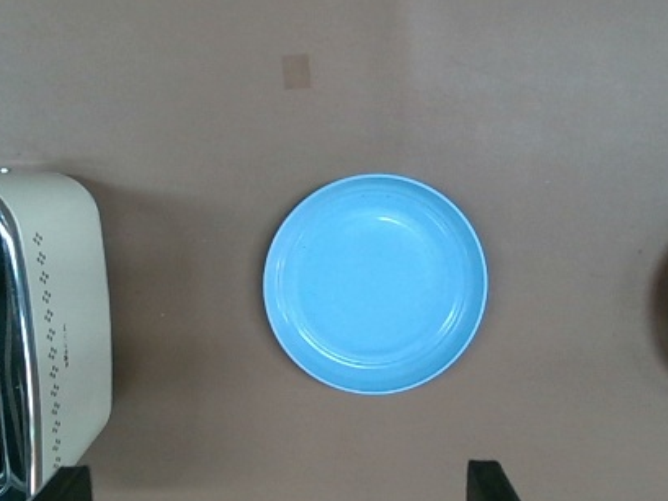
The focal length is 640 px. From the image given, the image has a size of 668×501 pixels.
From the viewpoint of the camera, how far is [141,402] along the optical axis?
588 mm

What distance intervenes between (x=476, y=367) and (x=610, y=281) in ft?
0.489

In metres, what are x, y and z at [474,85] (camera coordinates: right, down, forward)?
(0.125, -0.148, 0.564)

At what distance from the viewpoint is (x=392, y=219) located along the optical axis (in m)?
0.568

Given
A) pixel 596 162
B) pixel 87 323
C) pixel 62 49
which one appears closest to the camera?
pixel 87 323

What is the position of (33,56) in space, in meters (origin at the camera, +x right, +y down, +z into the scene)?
(-0.262, -0.169, 0.541)

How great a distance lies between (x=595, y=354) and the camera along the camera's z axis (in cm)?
60.4

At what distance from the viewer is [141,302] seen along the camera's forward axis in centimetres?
57.5

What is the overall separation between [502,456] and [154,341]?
0.348m

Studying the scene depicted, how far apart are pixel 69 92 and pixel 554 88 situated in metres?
0.431

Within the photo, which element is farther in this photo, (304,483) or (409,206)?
(304,483)

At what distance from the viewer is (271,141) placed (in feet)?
1.843

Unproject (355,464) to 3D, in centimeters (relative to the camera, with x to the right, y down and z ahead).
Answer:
(2.0, 20.4, 60.7)

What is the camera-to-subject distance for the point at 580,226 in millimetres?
587

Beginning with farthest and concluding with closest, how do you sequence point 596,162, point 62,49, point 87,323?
point 596,162
point 62,49
point 87,323

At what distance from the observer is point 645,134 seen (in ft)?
1.897

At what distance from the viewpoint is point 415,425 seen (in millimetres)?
604

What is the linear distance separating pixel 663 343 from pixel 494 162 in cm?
24.1

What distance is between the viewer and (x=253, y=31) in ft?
1.797

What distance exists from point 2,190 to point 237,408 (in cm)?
29.6

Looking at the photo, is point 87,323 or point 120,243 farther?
point 120,243

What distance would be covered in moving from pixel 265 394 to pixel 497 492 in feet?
1.570
